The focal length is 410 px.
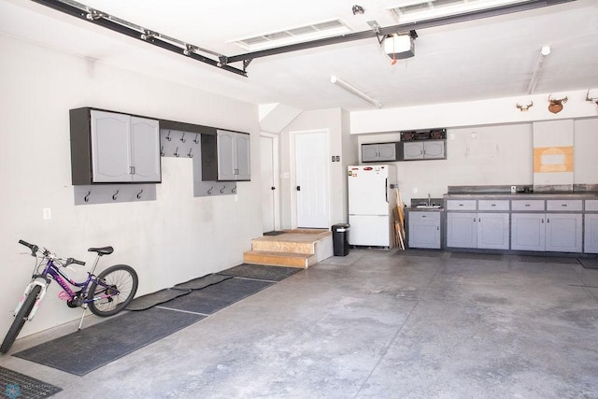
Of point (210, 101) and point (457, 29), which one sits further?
point (210, 101)

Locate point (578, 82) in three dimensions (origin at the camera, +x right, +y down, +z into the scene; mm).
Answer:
(4242, -1770, 6254)

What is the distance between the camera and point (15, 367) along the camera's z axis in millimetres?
3252

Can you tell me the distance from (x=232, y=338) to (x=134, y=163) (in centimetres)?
221

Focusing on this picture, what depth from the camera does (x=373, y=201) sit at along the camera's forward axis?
7.96 m

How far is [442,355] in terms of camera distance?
10.8 feet

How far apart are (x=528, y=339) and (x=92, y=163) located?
4.38 meters

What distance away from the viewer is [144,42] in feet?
13.1

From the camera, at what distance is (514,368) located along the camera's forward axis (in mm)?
3045

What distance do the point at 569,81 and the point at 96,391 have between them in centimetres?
709

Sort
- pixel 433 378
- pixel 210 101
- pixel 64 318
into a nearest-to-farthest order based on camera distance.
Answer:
1. pixel 433 378
2. pixel 64 318
3. pixel 210 101

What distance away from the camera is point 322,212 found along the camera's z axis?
8398 millimetres

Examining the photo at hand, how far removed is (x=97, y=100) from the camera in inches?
179

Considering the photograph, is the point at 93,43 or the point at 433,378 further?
the point at 93,43

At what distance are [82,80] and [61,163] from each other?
93cm

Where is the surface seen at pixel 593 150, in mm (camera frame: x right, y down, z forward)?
(5177, -853, 7246)

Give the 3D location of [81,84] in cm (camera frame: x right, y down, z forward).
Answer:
(-231, -122, 438)

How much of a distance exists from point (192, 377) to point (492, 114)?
6.78 meters

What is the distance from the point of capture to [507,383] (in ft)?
9.27

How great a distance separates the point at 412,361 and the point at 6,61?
4.35 m

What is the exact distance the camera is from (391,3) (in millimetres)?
3279

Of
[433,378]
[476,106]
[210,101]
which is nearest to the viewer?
[433,378]

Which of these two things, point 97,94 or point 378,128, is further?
point 378,128
